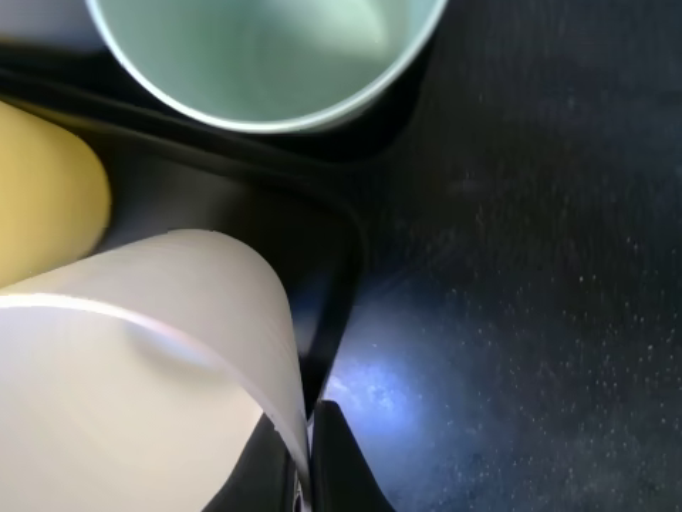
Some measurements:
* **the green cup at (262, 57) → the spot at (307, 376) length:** 4.8 inches
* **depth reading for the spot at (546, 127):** 6.6 inches
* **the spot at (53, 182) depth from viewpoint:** 5.2 inches
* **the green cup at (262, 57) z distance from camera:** 6.6 inches
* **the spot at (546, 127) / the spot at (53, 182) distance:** 6.4 inches
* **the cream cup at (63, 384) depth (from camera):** 4.0 inches
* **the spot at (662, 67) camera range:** 6.5 inches
